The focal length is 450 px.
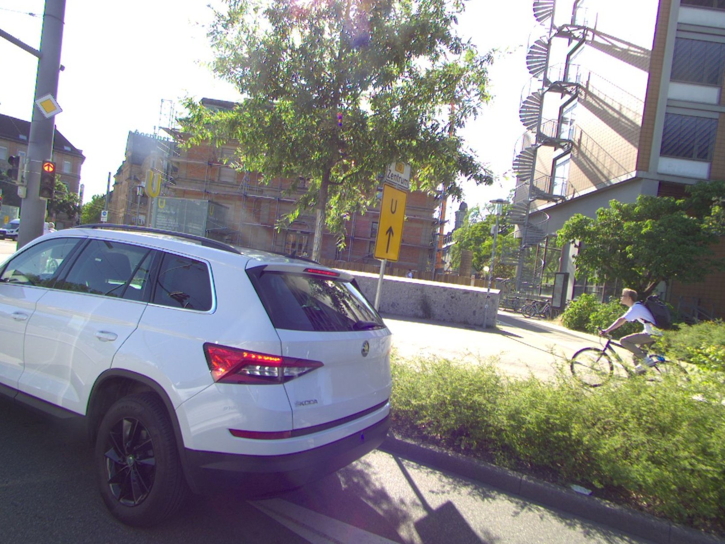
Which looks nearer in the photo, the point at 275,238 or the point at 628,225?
the point at 628,225

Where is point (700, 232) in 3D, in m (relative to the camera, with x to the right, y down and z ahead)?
(13.91, -1.53, 18.93)

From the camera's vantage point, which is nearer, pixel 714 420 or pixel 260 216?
pixel 714 420

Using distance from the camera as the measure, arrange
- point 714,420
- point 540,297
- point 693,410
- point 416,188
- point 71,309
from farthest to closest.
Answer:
point 540,297, point 416,188, point 693,410, point 714,420, point 71,309

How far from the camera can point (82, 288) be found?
3014 mm

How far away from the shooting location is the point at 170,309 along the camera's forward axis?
8.26ft

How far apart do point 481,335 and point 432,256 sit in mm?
20908

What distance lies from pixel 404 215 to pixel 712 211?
763 inches

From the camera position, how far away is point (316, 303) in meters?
2.63

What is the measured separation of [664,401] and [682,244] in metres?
17.6

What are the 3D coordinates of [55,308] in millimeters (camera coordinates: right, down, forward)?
(-2097, 242, 2971)

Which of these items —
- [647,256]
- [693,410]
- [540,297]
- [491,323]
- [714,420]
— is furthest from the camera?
[540,297]

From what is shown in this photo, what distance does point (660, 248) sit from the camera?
18.6m

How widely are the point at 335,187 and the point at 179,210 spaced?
2179 cm

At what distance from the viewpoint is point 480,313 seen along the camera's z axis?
51.7ft

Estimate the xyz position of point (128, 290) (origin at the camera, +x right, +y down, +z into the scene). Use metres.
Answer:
(-1.51, 0.12, 2.84)

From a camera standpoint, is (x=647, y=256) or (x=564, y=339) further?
(x=647, y=256)

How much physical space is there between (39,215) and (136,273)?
9468 mm

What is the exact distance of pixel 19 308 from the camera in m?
3.16

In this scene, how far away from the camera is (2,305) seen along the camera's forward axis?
3277 mm

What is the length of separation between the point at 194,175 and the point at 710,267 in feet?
105

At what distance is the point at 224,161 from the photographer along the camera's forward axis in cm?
549

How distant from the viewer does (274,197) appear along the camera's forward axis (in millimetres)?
32574
